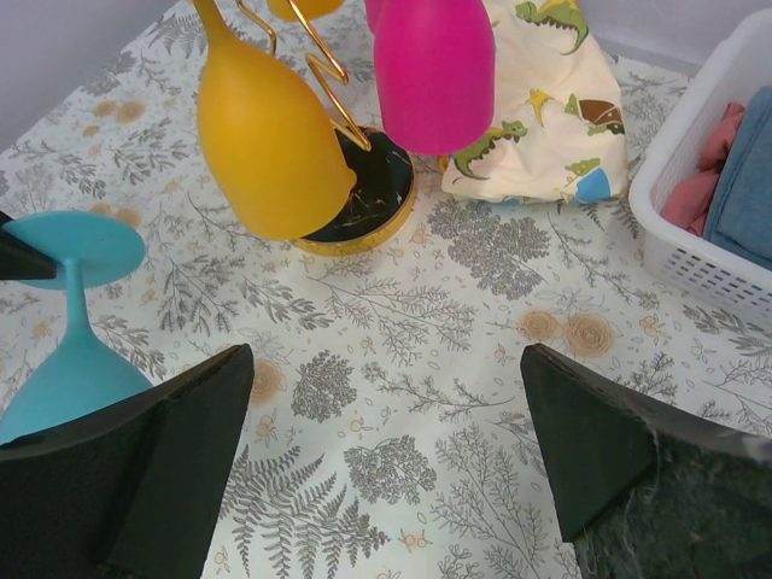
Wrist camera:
**Question:** nearest to the jaws — the white slotted basket located at <673, 246> or the blue cloth located at <738, 226>? Tell me briefly.
**Answer:** The white slotted basket is the nearer one.

